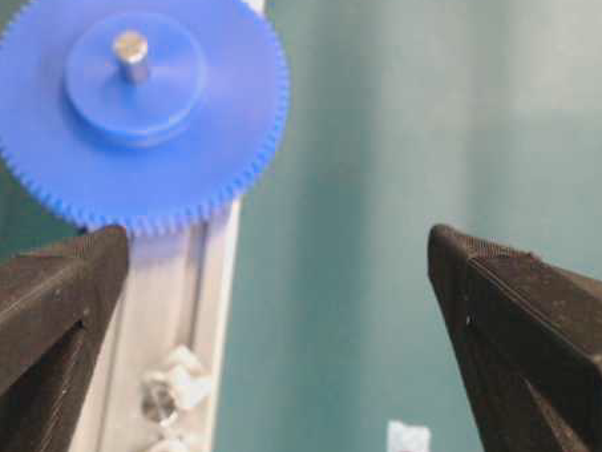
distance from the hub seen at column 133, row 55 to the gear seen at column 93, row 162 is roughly 2 inches
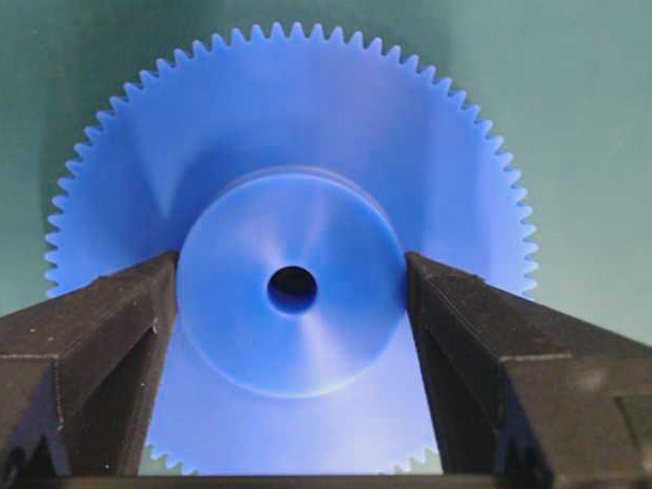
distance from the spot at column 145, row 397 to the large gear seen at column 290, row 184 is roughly 2 inches
